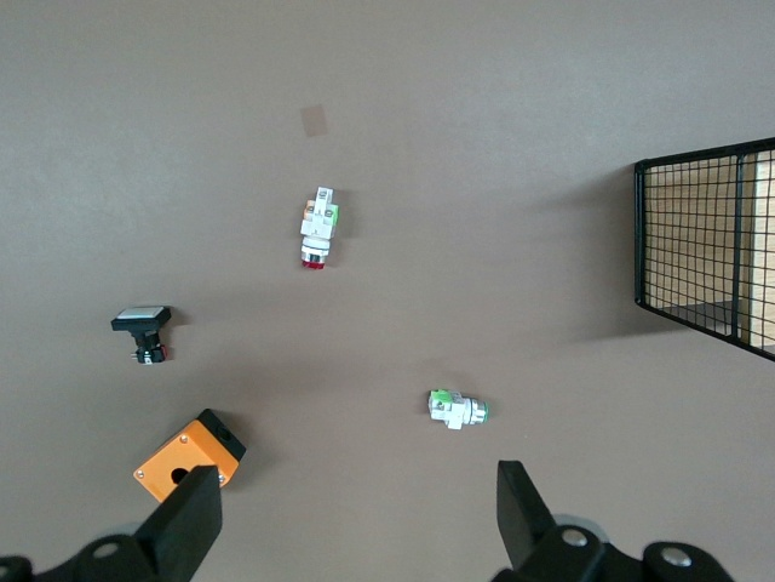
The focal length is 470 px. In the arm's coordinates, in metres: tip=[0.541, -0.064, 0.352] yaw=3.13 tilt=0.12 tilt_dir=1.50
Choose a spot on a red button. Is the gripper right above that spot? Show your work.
Red button: pixel (321, 227)
Going straight down, the gripper lands at: (384, 285)
Gap right in the picture ≈ -0.061 m
Gap up in the picture ≈ 0.067 m
Picture right, in the arm's axes = (cos(yaw), sin(yaw)) = (cos(3.13), sin(3.13)) = (-1.000, 0.012)
Picture up, in the arm's axes = (-sin(yaw), cos(yaw)) = (-0.012, -1.000)
Move = gap right × picture right + gap up × picture up = -0.061 × (-1.000, 0.012) + 0.067 × (-0.012, -1.000) = (0.060, -0.068) m
Goal = tip + move = (0.541, -0.064) + (0.060, -0.068) = (0.601, -0.132) m
Length of the move = √(0.060² + (-0.068)²) = 0.091 m
Lined up (within 0.02 m)? 0.091 ≥ 0.02, so no
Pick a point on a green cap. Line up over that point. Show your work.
Green cap: pixel (455, 409)
Going straight down, the gripper lands at: (384, 285)
Gap right in the picture ≈ 0.076 m
Gap up in the picture ≈ -0.133 m
Picture right, in the arm's axes = (cos(yaw), sin(yaw)) = (cos(3.13), sin(3.13)) = (-1.000, 0.012)
Picture up, in the arm's axes = (-sin(yaw), cos(yaw)) = (-0.012, -1.000)
Move = gap right × picture right + gap up × picture up = 0.076 × (-1.000, 0.012) + (-0.133) × (-0.012, -1.000) = (-0.074, 0.134) m
Goal = tip + move = (0.541, -0.064) + (-0.074, 0.134) = (0.467, 0.070) m
Length of the move = √((-0.074)² + 0.134²) = 0.153 m
Lined up to begin with (within 0.02 m)? 0.153 ≥ 0.02, so no
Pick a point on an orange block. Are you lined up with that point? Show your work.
Orange block: pixel (189, 456)
Going straight down, the gripper lands at: (384, 285)
Gap right in the picture ≈ -0.208 m
Gap up in the picture ≈ -0.166 m
Picture right, in the arm's axes = (cos(yaw), sin(yaw)) = (cos(3.13), sin(3.13)) = (-1.000, 0.012)
Picture up, in the arm's axes = (-sin(yaw), cos(yaw)) = (-0.012, -1.000)
Move = gap right × picture right + gap up × picture up = -0.208 × (-1.000, 0.012) + (-0.166) × (-0.012, -1.000) = (0.210, 0.164) m
Goal = tip + move = (0.541, -0.064) + (0.210, 0.164) = (0.751, 0.100) m
Length of the move = √(0.210² + 0.164²) = 0.266 m
Lined up (within 0.02 m)? 0.266 ≥ 0.02, so no
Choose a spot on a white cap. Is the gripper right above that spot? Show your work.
White cap: pixel (142, 331)
Going straight down, the gripper lands at: (384, 285)
Gap right in the picture ≈ -0.259 m
Gap up in the picture ≈ -0.039 m
Picture right, in the arm's axes = (cos(yaw), sin(yaw)) = (cos(3.13), sin(3.13)) = (-1.000, 0.012)
Picture up, in the arm's axes = (-sin(yaw), cos(yaw)) = (-0.012, -1.000)
Move = gap right × picture right + gap up × picture up = -0.259 × (-1.000, 0.012) + (-0.039) × (-0.012, -1.000) = (0.259, 0.036) m
Goal = tip + move = (0.541, -0.064) + (0.259, 0.036) = (0.800, -0.028) m
Length of the move = √(0.259² + 0.036²) = 0.261 m
Lined up (within 0.02 m)? 0.261 ≥ 0.02, so no
